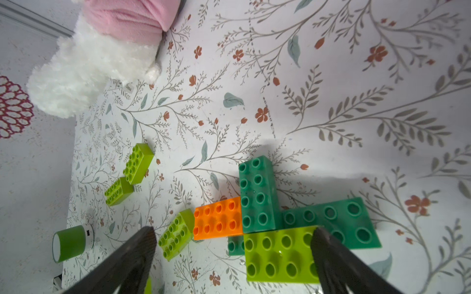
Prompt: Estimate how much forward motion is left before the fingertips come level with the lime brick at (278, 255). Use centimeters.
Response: 1.4 cm

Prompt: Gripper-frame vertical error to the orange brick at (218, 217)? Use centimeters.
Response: down 5.2 cm

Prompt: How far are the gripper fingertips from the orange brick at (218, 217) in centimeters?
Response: 7.9 cm

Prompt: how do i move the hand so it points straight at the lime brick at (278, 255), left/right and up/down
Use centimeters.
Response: right 3.3 cm; down 3.8 cm

